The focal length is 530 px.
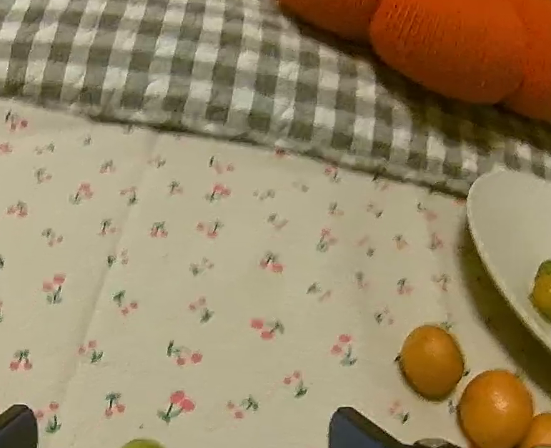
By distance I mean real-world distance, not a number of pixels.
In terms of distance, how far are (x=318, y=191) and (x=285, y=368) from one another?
0.148 m

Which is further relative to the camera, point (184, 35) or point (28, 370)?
point (184, 35)

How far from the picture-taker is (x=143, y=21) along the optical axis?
0.381m

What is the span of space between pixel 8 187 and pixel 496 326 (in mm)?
321

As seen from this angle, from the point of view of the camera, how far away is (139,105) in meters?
0.368

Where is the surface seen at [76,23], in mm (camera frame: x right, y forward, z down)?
(-145, 367, -157)

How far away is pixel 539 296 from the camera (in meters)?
0.330

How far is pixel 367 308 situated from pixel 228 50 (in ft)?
0.712

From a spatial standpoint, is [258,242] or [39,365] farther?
[258,242]

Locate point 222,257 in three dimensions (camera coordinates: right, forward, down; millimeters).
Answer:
(-30, 303, 19)

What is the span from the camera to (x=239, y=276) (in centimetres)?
29.4

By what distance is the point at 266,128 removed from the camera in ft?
1.253

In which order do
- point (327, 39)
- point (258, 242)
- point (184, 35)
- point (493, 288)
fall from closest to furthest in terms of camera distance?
1. point (258, 242)
2. point (493, 288)
3. point (184, 35)
4. point (327, 39)

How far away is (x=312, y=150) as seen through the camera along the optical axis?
15.29 inches

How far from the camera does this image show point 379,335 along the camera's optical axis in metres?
0.286

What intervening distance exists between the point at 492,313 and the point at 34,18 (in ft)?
1.285

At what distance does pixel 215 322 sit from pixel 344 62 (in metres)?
0.249

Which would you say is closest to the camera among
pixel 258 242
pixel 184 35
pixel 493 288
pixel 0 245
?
pixel 0 245

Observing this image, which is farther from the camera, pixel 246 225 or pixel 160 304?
pixel 246 225

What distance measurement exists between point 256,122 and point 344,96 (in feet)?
0.239

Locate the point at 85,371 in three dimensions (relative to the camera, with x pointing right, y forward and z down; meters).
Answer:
(-0.086, 0.225, 0.067)

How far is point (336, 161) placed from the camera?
0.392m

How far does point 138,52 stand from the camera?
371 mm
